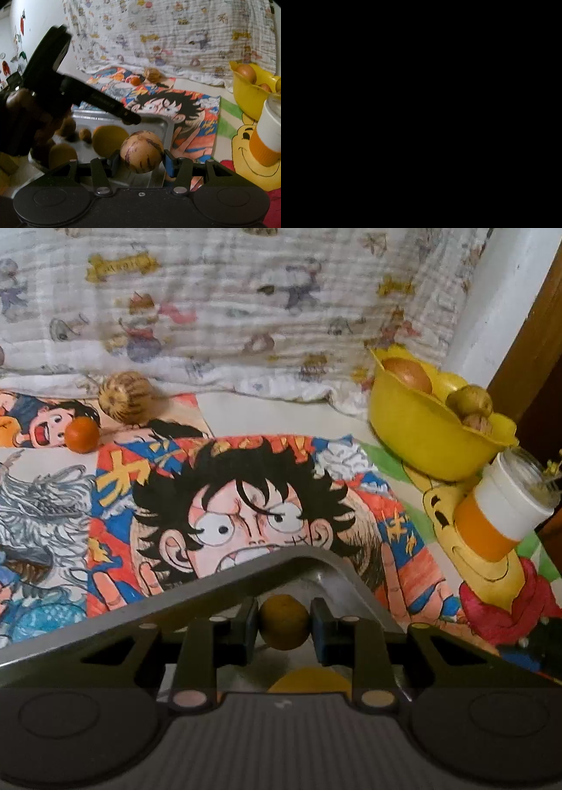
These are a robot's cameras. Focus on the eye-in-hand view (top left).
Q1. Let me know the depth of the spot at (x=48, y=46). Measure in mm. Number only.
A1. 102

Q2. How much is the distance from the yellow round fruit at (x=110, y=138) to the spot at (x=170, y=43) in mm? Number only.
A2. 368

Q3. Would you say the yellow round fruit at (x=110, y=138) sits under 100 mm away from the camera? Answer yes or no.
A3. No

